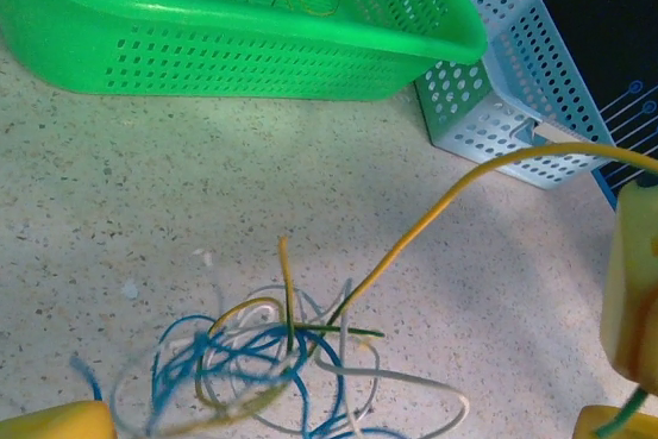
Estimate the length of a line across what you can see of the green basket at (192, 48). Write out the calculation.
Actual span: about 33.6 cm
Edge pixels: (4, 38), (484, 38)
Span in the image = 484 - 4 = 480 px
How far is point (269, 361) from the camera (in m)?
0.25
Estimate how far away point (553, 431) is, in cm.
35.5
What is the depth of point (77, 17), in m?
0.20
